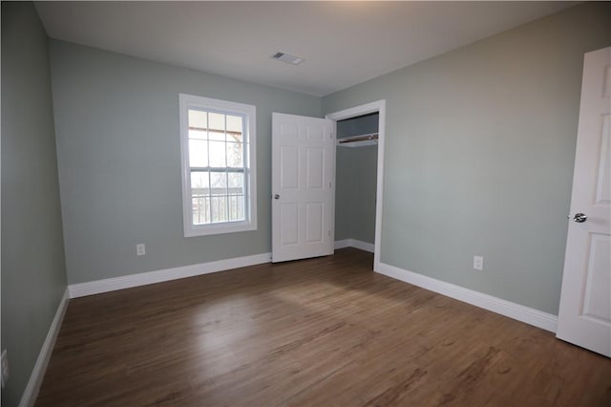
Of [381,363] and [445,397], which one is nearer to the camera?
[445,397]

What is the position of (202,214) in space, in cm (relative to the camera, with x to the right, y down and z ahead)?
(-131, 14, 363)

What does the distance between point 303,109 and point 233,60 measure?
146 cm

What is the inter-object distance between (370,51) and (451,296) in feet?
8.65

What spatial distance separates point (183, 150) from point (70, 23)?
142 centimetres

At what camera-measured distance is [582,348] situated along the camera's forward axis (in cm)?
205

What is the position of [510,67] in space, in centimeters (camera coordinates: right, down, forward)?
(177, -117, 245)

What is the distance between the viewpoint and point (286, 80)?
3.76 m

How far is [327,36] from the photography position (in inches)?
101

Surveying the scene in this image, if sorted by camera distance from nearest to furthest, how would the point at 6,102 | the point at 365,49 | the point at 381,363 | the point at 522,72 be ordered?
the point at 6,102
the point at 381,363
the point at 522,72
the point at 365,49

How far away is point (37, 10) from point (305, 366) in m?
3.28

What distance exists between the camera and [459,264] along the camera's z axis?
2.88 metres

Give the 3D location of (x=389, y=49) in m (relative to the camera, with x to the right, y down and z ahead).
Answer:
(0.84, -1.53, 2.81)

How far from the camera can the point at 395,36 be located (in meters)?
2.56

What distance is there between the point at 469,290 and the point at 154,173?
3565mm

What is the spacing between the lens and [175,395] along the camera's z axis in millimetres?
1587

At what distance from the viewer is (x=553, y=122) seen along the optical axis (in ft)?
7.32

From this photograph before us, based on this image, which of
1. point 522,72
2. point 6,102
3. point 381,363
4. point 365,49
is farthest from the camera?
point 365,49

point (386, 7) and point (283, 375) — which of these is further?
point (386, 7)

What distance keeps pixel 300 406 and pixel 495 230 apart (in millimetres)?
2233

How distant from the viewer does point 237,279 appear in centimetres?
342

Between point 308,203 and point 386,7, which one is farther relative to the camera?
point 308,203

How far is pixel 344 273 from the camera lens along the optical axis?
3658 mm
